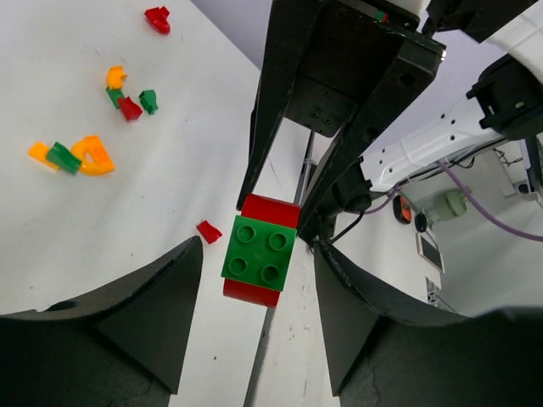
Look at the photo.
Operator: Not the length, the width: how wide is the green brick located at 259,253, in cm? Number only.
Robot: 3.0
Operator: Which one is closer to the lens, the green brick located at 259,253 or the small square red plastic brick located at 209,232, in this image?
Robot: green brick
